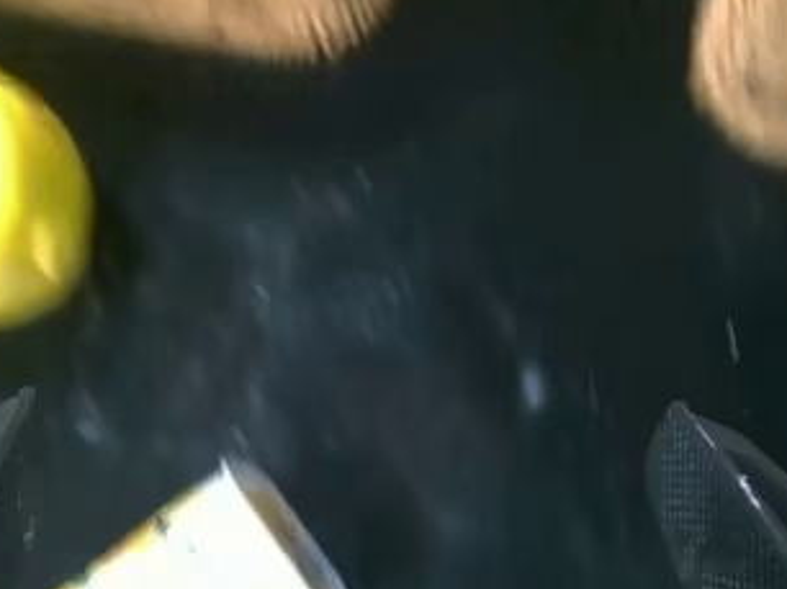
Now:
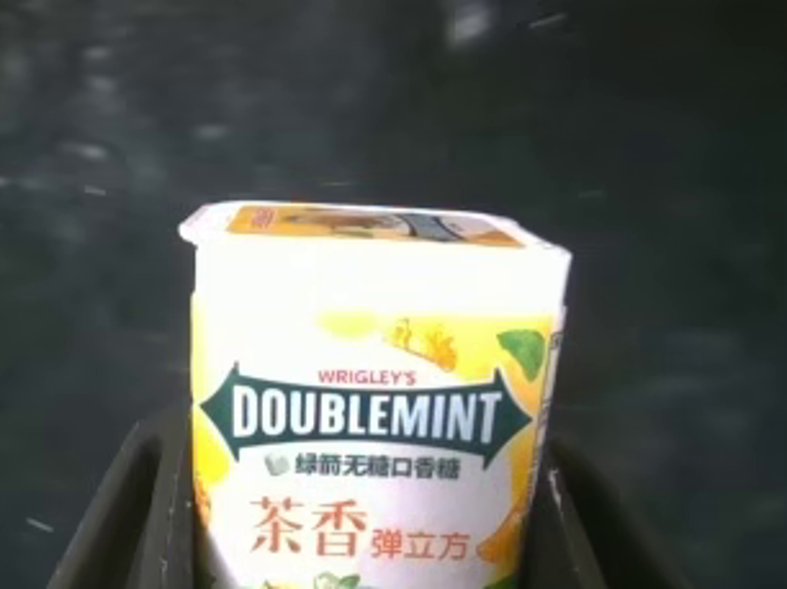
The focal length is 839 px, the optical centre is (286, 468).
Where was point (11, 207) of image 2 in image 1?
[175, 469]
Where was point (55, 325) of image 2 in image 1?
hidden
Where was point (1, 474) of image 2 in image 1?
out of view
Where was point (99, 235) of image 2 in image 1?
hidden
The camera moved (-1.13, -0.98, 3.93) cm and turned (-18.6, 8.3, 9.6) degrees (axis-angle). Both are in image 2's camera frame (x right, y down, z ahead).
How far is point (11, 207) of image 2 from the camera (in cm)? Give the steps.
Match in image 1: (175, 469)
Lens distortion: small
Corrected for the turn = (175, 469) rotated by (18.6, -8.3, -9.6) degrees = (16, 215)
Disparity in y = 215 − 207 = 8 px, too small to triangulate
Estimated depth ≈ 17.1 cm
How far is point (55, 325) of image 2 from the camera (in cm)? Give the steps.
Match in image 1: hidden, so can't triangulate
Estimated depth ≈ 17.8 cm
